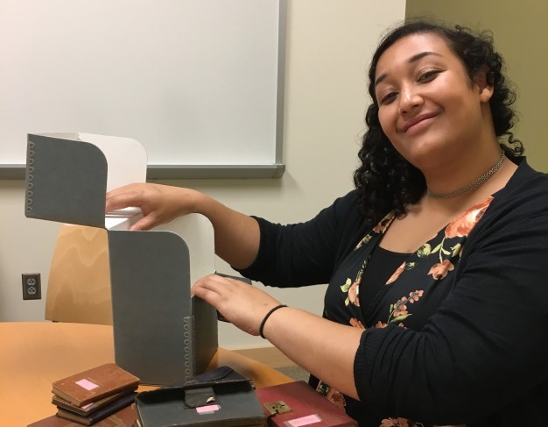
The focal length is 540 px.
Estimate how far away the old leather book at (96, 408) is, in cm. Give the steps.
Edge pixels: (51, 402), (134, 398)
Physical size ≈ 14.3 cm
Apparent size = sqrt((134 - 51)^2 + (402 - 398)^2) = 83 px
Distance = focal length * physical size / apparent size = 540 * 14.3 / 83 = 93.0 cm
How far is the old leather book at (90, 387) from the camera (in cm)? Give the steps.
Edge pixels: (57, 396), (129, 372)
Physical size ≈ 13.6 cm
Apparent size = sqrt((129 - 57)^2 + (396 - 372)^2) = 76 px
Distance = focal length * physical size / apparent size = 540 * 13.6 / 76 = 96.6 cm
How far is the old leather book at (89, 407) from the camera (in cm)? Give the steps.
Edge pixels: (52, 403), (134, 397)
Physical size ≈ 14.1 cm
Apparent size = sqrt((134 - 52)^2 + (403 - 397)^2) = 82 px
Distance = focal length * physical size / apparent size = 540 * 14.1 / 82 = 92.9 cm
